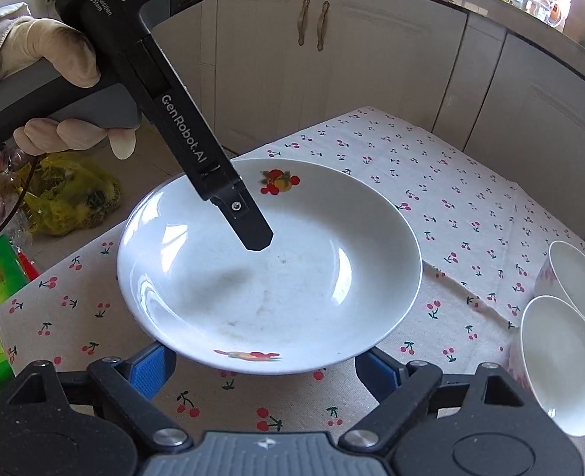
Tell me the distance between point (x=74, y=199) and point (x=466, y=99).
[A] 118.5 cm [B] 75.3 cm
A
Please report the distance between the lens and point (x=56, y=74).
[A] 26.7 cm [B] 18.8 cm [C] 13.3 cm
C
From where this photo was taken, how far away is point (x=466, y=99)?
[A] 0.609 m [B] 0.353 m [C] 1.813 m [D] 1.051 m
A
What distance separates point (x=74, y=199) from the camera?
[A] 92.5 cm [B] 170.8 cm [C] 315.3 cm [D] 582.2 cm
A
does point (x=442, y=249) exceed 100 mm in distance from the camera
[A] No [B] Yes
B
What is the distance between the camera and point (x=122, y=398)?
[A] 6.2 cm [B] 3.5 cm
A
